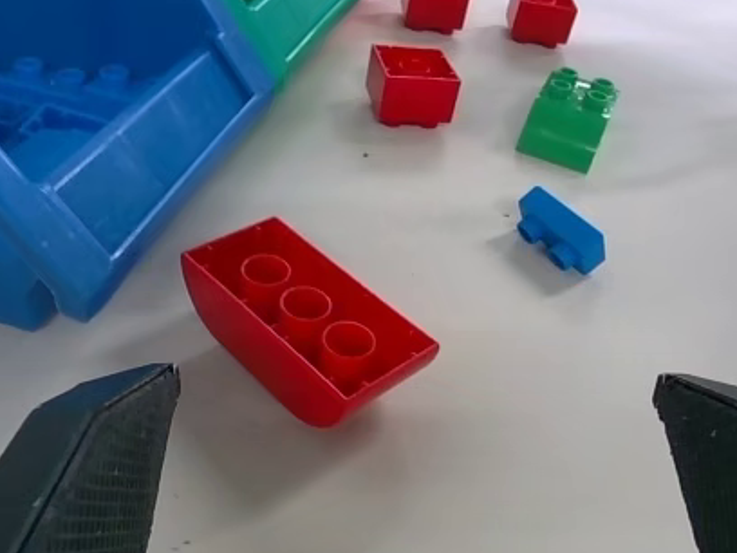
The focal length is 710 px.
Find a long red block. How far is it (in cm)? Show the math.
Location: (542, 11)
Edges: (507, 10), (573, 21)
Span in the image = √((573 − 507)² + (21 − 10)²) = 67 px
Real span ≈ 3.5 cm
Distance from the camera = focal length × real span / span in the image = 710 × 3.5 / 67 = 37.1 cm
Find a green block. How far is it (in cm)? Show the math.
Location: (568, 123)
Edges: (533, 105), (604, 130)
Span in the image = √((604 − 533)² + (130 − 105)²) = 75 px
Real span ≈ 3.0 cm
Distance from the camera = focal length × real span / span in the image = 710 × 3.0 / 75 = 28.4 cm
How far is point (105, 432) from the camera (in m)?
0.076
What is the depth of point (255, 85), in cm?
22.8
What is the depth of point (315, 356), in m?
0.174
